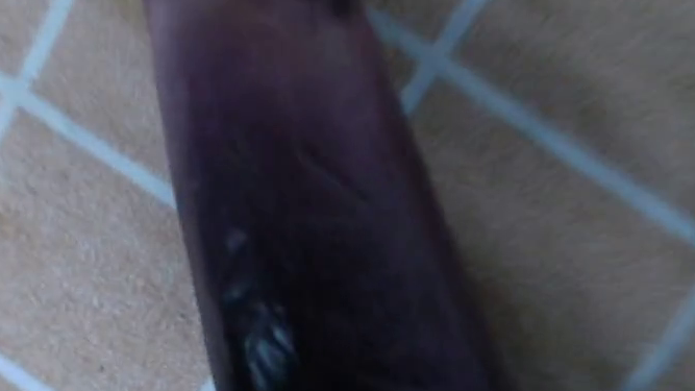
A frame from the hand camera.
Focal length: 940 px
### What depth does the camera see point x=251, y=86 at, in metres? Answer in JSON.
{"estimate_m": 0.109}

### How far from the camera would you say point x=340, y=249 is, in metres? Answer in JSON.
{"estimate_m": 0.105}

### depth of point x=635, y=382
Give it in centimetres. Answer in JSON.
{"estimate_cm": 14.1}

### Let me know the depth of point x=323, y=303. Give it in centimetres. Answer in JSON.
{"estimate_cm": 10.3}

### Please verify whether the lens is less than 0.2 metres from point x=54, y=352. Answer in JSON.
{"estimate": true}

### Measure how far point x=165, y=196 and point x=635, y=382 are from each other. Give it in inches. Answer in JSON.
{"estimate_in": 3.1}

